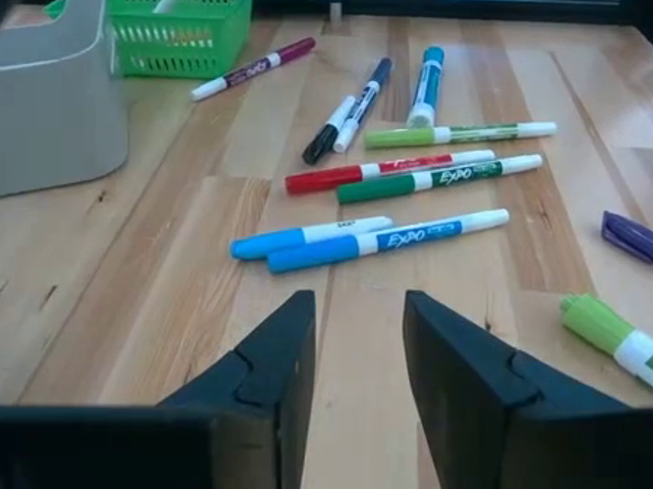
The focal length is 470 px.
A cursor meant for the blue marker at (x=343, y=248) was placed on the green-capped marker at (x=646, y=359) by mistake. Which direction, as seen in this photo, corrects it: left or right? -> left
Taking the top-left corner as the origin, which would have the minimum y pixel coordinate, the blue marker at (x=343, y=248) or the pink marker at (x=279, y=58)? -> the pink marker
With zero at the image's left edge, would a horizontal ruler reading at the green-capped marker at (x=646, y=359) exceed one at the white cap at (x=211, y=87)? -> yes
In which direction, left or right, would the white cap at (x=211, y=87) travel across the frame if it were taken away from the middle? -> left
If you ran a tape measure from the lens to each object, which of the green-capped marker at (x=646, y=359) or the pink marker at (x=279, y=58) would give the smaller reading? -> the green-capped marker
